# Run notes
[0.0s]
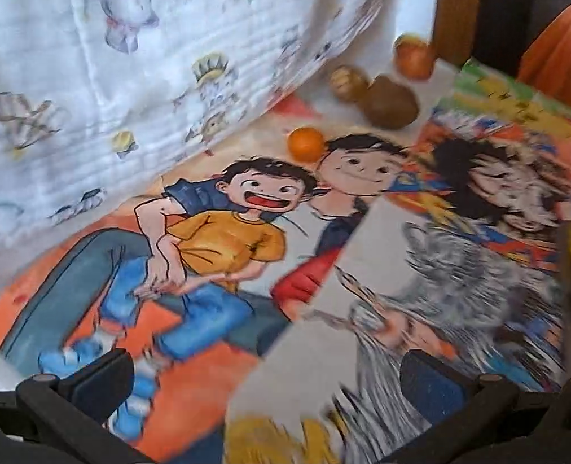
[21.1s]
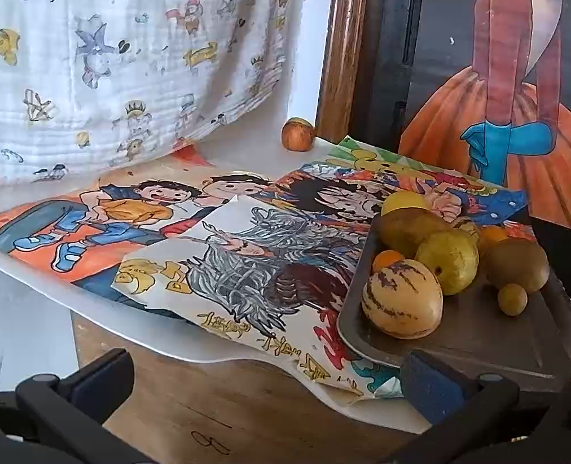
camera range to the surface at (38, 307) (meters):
0.40
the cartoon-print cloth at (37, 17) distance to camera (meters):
0.28
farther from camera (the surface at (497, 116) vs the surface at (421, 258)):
surface at (497, 116)
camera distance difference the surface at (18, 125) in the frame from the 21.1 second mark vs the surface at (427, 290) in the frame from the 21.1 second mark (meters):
0.05
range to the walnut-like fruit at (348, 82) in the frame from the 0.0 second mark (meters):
0.46
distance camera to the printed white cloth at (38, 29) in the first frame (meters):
0.15
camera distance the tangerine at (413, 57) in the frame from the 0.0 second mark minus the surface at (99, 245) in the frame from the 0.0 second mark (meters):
0.32
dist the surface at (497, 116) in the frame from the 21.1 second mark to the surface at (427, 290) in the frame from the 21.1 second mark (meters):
0.90
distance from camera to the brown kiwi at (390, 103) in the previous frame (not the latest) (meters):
0.42
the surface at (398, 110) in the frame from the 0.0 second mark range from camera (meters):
0.42
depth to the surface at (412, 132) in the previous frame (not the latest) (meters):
0.43
